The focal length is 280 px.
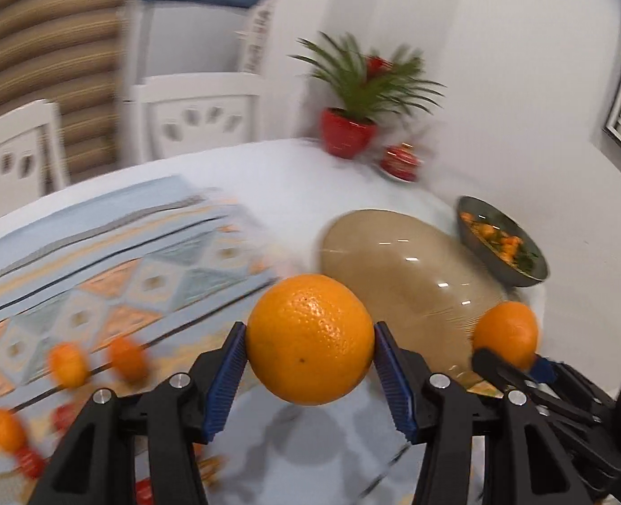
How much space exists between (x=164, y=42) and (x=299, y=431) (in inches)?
46.53

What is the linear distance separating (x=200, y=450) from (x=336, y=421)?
12.3 cm

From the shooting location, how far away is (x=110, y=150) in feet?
4.211

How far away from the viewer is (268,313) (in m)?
0.104

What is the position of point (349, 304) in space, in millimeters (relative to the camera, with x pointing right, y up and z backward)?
(15, -20, -107)

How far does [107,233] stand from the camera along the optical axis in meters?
0.305

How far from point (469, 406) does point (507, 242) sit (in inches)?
24.82

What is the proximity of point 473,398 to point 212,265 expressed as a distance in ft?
0.996

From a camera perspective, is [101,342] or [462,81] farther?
[462,81]

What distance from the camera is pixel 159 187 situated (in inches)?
16.63

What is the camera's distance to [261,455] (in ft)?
0.594

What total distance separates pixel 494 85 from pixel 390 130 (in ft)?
1.123

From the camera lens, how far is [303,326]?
0.320ft

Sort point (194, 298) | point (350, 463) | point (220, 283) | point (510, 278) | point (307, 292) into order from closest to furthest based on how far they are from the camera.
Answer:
point (307, 292), point (350, 463), point (194, 298), point (220, 283), point (510, 278)

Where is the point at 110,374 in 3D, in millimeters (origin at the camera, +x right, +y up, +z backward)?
(-187, -112, -190)

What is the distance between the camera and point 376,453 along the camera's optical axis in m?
0.198

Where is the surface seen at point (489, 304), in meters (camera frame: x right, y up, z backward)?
(0.254, -0.072, -0.330)

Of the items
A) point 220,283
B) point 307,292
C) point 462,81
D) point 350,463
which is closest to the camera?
point 307,292

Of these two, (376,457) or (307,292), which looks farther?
(376,457)

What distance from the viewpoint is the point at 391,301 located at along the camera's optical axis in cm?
35.9

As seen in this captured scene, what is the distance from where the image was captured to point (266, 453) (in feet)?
0.602

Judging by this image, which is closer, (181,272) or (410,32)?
(181,272)

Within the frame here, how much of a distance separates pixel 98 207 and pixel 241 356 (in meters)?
0.418
